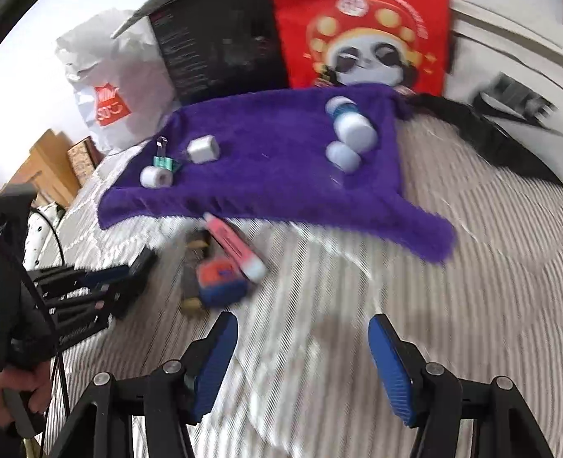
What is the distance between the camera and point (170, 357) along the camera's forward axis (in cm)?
16.4

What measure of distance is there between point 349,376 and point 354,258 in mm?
86

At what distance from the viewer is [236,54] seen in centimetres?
32.8

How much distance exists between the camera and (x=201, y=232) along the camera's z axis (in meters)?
0.224

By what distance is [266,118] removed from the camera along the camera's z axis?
1.117 feet

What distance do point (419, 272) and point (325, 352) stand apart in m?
0.089

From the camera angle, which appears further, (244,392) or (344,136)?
(344,136)

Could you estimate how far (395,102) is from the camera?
0.867 feet

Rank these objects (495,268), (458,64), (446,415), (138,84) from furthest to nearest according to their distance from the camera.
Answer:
(138,84) → (458,64) → (495,268) → (446,415)

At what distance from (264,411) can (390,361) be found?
97 mm

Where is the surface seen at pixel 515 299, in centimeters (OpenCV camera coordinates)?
(17.7, 4.9, 12.6)

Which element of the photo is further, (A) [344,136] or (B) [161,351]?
(A) [344,136]

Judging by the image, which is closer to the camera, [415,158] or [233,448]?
[233,448]

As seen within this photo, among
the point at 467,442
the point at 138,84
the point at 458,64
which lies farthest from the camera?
the point at 138,84

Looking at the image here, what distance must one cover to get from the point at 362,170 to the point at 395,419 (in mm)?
211

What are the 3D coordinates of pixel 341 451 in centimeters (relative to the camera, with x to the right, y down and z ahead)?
(3.2, 12.8, 10.3)

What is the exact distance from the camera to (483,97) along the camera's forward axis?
0.221 m

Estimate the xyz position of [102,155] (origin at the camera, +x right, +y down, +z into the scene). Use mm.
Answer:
(-627, -270, 702)

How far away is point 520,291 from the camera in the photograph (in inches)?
5.02

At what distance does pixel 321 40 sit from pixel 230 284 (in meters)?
0.325

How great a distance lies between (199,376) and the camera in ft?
0.226

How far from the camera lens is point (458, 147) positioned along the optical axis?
241 millimetres

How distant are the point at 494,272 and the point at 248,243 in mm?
206
